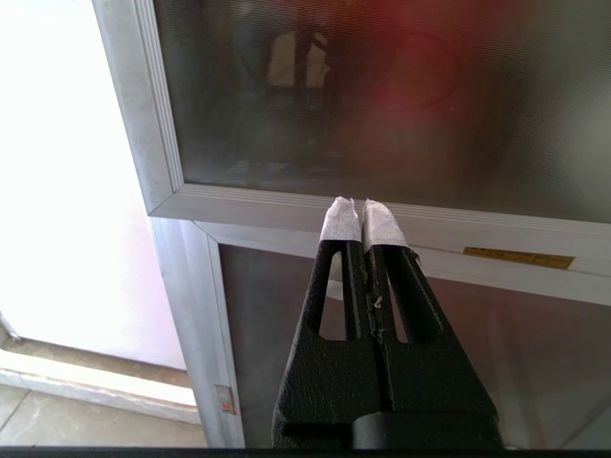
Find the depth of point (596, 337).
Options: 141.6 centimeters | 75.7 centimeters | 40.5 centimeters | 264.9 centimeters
40.5 centimeters
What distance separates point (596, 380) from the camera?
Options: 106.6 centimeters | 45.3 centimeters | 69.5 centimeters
45.3 centimeters
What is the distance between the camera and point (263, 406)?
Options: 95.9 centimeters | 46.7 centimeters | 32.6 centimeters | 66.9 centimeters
66.9 centimeters
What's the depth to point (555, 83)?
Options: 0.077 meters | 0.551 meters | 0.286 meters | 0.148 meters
0.286 meters
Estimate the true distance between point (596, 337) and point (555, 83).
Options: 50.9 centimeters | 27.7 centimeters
27.7 centimeters
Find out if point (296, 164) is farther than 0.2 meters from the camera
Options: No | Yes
Yes
